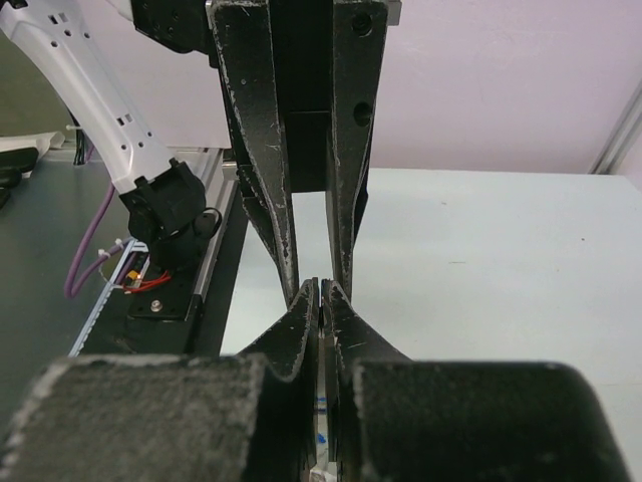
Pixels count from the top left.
camera range to pixel (596, 415) - 3.2 cm
pixel (340, 150) or pixel (596, 57) nearer camera - pixel (340, 150)
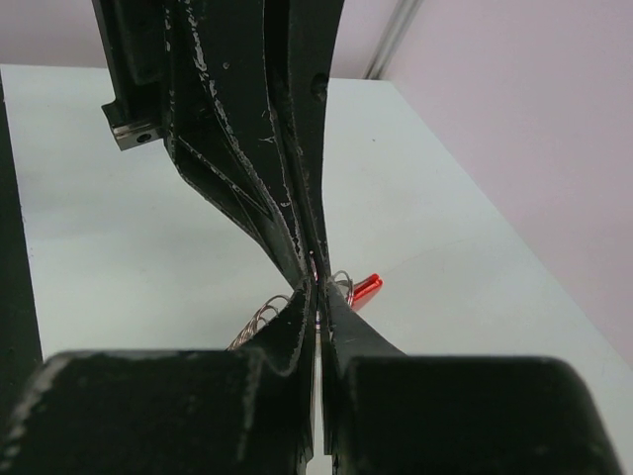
camera range to pixel (292, 161) - 13.9 cm
pixel (152, 114) or pixel (202, 231) nearer camera - pixel (152, 114)
